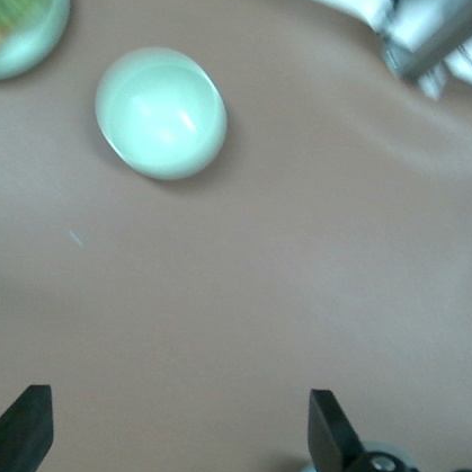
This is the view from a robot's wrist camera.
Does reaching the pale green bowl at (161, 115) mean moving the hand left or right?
Left
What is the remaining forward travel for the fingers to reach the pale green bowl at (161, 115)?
38.0 centimetres
